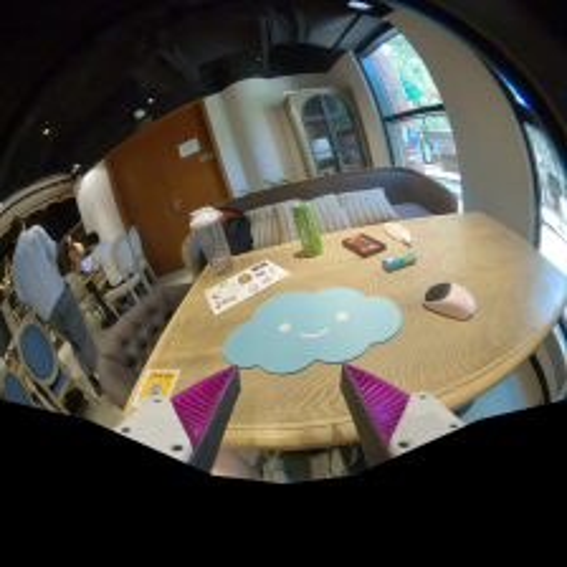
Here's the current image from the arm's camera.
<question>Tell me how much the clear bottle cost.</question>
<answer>I can't tell what the clear bottle cost from the photo.</answer>
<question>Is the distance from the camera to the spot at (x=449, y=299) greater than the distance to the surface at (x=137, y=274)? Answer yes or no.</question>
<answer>no</answer>
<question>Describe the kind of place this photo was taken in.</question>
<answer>It's an indoor seating area, like a café, with tables, chairs and a cushioned bench by a window.</answer>
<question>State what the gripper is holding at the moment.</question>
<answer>The gripper isn't holding anything; its jaws are open and empty.</answer>
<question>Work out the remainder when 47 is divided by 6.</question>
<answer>The remainder is 5.</answer>
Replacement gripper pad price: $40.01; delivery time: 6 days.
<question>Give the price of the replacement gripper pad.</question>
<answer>$40.01</answer>
